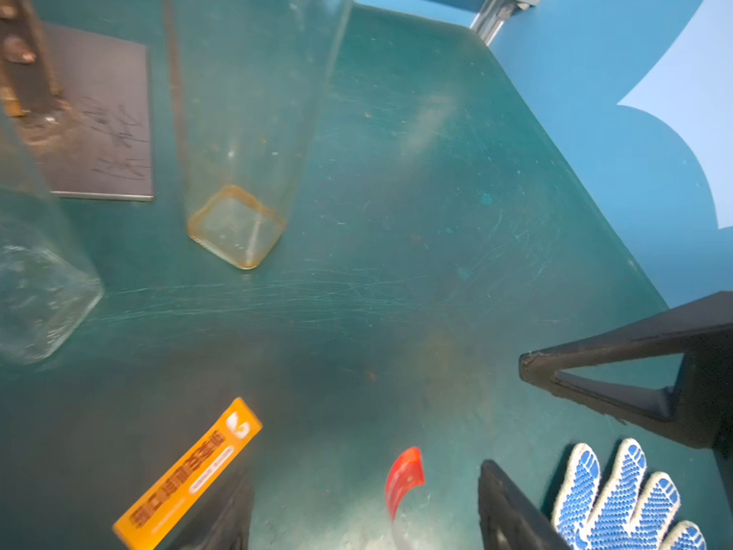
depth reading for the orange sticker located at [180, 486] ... 161 millimeters.
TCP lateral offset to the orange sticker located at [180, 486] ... 92 millimeters left.
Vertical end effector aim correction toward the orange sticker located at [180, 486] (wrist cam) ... Down.
